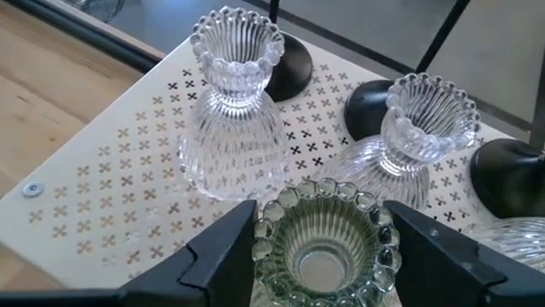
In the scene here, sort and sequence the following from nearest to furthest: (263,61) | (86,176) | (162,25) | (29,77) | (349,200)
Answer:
1. (349,200)
2. (263,61)
3. (86,176)
4. (29,77)
5. (162,25)

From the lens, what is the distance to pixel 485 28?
213.9cm

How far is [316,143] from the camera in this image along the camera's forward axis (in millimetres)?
229

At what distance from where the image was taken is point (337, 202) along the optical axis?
97 millimetres

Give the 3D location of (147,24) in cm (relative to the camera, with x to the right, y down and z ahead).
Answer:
(-62.4, -64.6, 178.6)

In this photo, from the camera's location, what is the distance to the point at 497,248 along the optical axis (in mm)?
171

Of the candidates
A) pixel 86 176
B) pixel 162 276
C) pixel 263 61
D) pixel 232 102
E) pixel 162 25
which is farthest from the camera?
pixel 162 25

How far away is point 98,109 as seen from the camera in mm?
419

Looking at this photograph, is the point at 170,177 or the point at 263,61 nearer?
the point at 263,61

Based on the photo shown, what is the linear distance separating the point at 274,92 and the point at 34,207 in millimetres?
153

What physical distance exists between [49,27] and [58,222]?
1.344ft

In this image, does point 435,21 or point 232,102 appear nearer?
point 232,102

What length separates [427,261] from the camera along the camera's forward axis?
0.076 m

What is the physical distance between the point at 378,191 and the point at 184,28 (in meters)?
1.818

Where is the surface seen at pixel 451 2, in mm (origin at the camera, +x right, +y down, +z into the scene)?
(1166, -986, 2212)

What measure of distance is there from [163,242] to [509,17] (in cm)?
278.2

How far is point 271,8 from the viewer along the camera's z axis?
0.724 ft

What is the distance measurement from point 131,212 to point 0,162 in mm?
273

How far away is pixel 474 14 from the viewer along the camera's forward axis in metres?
2.204

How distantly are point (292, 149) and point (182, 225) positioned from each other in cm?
8.1

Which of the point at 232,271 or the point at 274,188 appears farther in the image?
the point at 274,188

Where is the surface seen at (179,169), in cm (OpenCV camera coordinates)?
(-5.3, 0.9, 20.6)

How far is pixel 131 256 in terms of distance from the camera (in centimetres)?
17.6
